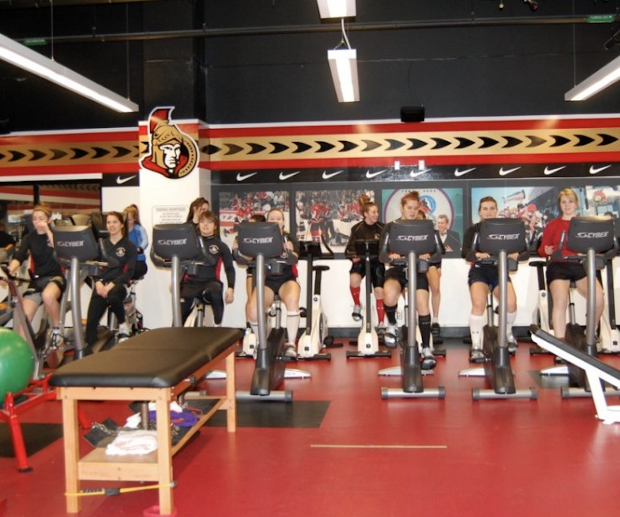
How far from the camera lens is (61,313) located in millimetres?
7016

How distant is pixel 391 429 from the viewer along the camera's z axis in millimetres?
4820

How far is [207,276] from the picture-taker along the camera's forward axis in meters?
6.74

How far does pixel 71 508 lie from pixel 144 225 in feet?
19.1

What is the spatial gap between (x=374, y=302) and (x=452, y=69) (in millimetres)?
3286

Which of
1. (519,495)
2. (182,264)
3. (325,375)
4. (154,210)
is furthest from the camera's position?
(154,210)

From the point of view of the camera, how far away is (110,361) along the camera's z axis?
3594mm

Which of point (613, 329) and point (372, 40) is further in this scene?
point (372, 40)

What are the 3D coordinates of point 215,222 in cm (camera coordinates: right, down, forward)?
(-93, -36, 689)

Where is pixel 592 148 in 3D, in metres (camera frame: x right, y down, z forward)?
(3.66, -1.42, 9.08)

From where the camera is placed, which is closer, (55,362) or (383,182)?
(55,362)

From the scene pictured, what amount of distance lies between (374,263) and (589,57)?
4077 millimetres

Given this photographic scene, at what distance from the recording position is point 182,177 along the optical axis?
890cm

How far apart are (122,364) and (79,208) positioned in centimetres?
705

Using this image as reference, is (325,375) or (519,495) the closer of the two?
(519,495)

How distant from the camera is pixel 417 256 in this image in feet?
18.7

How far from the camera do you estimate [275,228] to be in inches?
215

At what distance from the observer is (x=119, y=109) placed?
893 cm

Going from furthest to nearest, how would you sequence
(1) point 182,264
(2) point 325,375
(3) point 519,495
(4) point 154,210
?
1. (4) point 154,210
2. (2) point 325,375
3. (1) point 182,264
4. (3) point 519,495

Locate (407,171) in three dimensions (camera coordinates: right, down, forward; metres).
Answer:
(1.29, -1.15, 9.30)

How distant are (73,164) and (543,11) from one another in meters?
6.73

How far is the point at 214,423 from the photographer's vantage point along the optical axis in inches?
198

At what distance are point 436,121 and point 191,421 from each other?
243 inches
